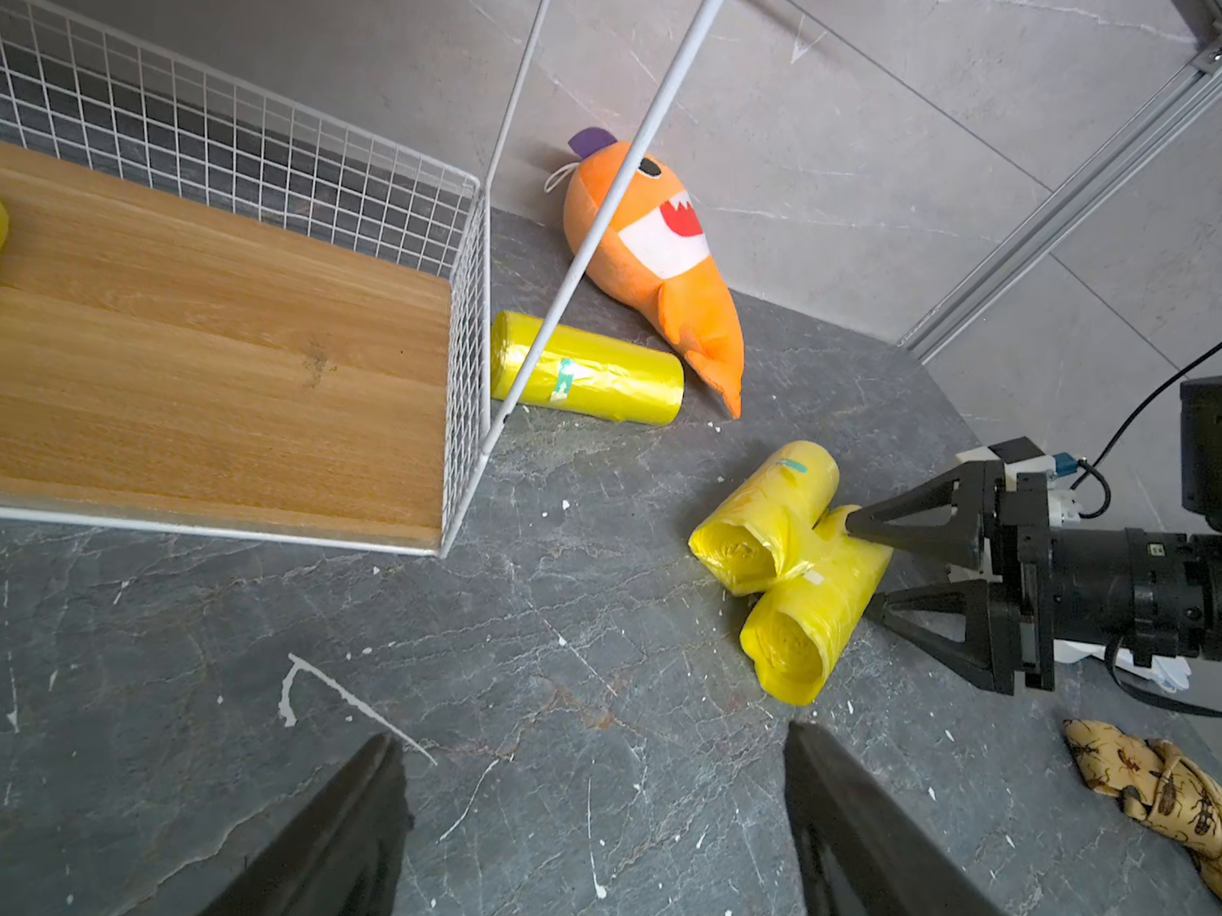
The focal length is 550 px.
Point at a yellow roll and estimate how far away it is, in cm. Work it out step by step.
Position in the image: (754, 540)
Endpoints: (742, 484), (813, 558)
Apparent size = √((813 - 742)² + (558 - 484)²) = 103 px
Actual size ≈ 5.8 cm
Distance from the camera = focal length × actual size / apparent size = 550 × 5.8 / 103 = 31.0 cm
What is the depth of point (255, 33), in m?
0.39
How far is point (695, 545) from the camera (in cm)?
34.0
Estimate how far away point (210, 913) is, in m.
0.06
